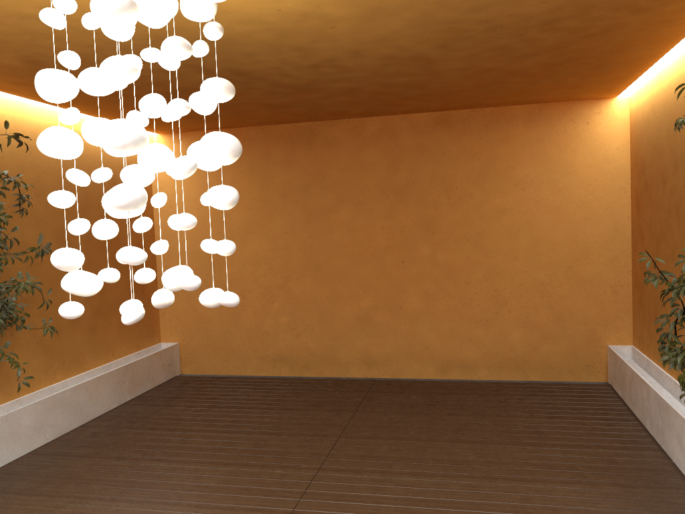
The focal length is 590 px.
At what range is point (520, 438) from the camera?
4.79m

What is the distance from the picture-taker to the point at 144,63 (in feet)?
13.9

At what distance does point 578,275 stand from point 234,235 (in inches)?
155

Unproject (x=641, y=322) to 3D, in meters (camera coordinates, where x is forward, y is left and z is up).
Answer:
(5.93, -2.98, -0.66)

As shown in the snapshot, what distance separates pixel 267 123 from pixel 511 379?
4.00 m

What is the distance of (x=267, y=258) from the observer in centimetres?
711

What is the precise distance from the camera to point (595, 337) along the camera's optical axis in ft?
20.8

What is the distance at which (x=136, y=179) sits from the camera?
220 centimetres

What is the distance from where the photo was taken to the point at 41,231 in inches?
216

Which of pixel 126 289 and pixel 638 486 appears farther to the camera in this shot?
pixel 126 289

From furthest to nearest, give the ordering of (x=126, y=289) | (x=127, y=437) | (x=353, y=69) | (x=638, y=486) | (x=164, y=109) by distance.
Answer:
(x=126, y=289) → (x=127, y=437) → (x=353, y=69) → (x=638, y=486) → (x=164, y=109)

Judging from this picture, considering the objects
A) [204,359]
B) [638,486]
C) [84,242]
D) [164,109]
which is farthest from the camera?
[204,359]

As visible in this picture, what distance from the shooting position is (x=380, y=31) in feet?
12.3

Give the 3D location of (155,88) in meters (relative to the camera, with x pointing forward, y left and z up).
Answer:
(5.01, 1.58, 1.42)

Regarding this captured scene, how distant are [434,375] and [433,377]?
1.3 inches

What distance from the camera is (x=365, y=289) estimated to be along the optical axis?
6868 mm

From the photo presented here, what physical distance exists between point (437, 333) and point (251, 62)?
3731mm

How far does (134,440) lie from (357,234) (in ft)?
10.5

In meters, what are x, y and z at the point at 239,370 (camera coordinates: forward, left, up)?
(7.27, 1.26, -1.39)

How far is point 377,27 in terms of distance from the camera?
3676mm

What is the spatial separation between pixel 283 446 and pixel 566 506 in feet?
7.22

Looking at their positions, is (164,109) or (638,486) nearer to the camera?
(164,109)

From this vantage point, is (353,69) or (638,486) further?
(353,69)
